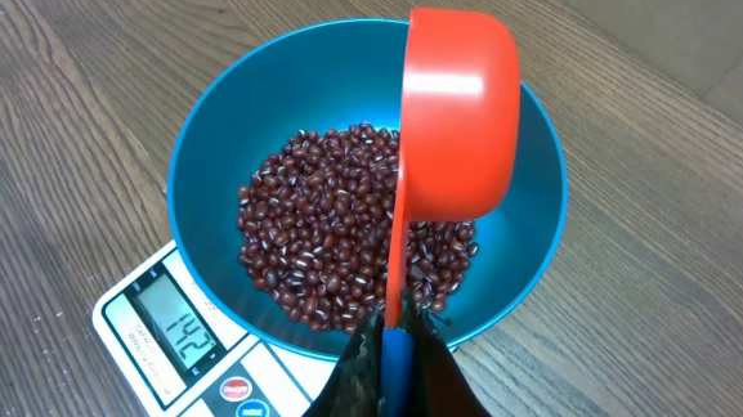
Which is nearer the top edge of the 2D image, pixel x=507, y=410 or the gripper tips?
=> The gripper tips
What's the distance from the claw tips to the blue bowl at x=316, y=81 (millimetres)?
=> Roughly 174 millimetres
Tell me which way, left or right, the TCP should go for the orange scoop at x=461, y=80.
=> Right
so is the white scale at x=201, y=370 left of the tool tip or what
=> Yes
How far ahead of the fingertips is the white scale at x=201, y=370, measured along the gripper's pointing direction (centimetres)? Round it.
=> Roughly 8 centimetres
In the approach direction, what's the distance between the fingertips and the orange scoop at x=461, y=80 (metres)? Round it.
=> Roughly 0.03 metres
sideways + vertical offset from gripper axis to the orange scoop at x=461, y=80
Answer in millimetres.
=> Right: 13 millimetres, then up: 52 millimetres
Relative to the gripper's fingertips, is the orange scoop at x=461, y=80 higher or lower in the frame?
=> Higher
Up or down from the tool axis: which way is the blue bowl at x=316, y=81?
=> Up
